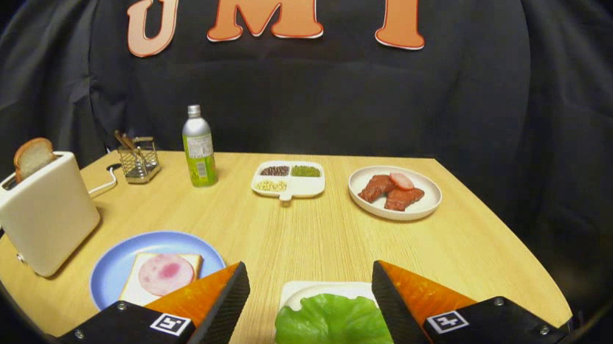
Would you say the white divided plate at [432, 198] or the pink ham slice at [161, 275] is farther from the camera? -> the white divided plate
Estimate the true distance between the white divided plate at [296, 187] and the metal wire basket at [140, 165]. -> 38.9 centimetres
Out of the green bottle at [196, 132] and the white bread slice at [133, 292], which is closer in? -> the white bread slice
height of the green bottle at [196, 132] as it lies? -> 18.3 centimetres
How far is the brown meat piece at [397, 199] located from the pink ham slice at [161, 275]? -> 41.9 centimetres
